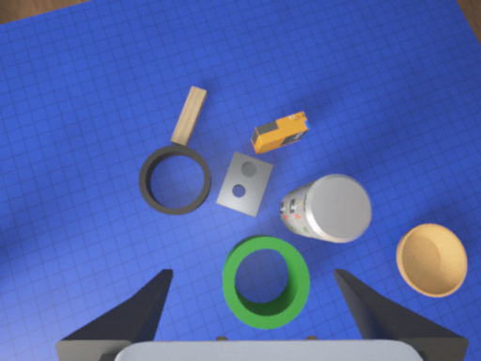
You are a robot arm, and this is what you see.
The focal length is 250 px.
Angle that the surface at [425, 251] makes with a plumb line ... 90°
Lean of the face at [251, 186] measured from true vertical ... 90°
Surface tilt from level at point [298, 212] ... 90°
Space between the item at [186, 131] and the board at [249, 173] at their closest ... 7 centimetres
